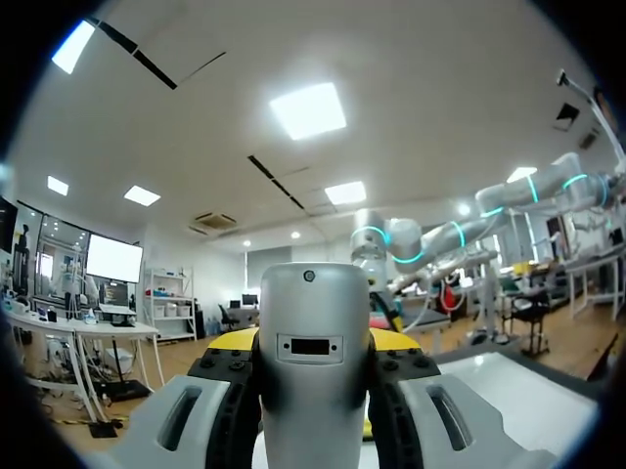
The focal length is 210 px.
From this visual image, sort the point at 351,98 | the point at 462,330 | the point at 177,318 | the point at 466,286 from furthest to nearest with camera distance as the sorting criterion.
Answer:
the point at 466,286
the point at 177,318
the point at 462,330
the point at 351,98

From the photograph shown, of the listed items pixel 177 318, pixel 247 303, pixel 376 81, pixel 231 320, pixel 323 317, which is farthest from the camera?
pixel 247 303

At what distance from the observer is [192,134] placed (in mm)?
1708

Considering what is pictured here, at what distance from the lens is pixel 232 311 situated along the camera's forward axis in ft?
17.443

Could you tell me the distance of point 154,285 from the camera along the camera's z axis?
3.429m

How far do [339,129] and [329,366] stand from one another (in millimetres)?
2304

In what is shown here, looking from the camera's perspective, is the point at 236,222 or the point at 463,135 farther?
the point at 236,222

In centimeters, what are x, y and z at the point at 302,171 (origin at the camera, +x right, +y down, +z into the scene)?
(-20.5, -95.7, 271.3)

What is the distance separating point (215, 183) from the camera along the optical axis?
2680 mm

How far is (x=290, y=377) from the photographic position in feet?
0.242

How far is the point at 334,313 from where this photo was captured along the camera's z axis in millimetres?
81

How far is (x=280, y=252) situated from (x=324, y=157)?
3.850m

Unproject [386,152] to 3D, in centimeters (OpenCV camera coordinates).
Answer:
(88.4, -113.6, 237.8)

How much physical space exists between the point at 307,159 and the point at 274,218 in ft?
6.485

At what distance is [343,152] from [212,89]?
5.499 ft

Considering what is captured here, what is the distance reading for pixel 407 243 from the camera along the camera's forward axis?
0.538m

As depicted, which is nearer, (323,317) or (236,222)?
(323,317)

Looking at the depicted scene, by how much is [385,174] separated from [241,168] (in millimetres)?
2054

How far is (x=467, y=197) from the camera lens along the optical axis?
11.793ft

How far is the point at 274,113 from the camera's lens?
1.698 metres

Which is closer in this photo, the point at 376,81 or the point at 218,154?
the point at 376,81

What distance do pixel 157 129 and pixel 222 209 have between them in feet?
7.002

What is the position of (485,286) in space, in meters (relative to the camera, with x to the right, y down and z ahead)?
(1.727, 0.466, 1.578)
